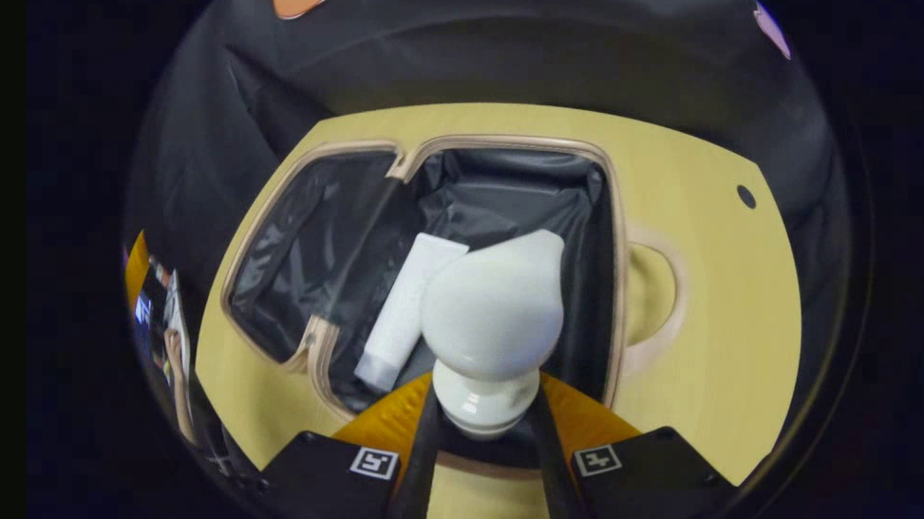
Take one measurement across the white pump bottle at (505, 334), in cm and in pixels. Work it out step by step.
True span ≈ 3.6 cm
Opposite edges: (423, 334), (559, 334)
Span in the image = 559 - 423 = 136 px
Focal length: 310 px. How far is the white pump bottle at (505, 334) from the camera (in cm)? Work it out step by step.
Depth = focal length * true span / span in the image = 310 * 3.6 / 136 = 8.2 cm
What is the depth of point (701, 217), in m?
0.334
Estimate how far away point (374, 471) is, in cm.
6.7
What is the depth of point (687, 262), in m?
0.310
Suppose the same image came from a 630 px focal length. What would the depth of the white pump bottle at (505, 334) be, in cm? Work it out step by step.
Depth = focal length * true span / span in the image = 630 * 3.6 / 136 = 16.7 cm
